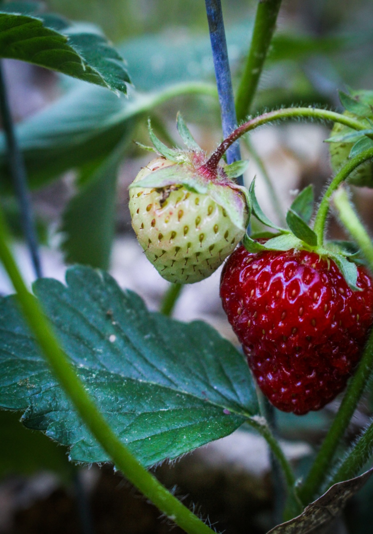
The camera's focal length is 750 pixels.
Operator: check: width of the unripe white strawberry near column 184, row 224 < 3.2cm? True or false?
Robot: True.
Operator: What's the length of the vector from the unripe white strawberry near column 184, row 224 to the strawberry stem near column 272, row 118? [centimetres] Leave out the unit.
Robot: 2.3
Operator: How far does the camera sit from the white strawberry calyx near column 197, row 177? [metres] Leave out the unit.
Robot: 0.126
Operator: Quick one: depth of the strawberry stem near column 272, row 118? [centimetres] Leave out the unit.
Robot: 12.5
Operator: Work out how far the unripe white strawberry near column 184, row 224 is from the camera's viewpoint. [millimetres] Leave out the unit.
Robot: 124
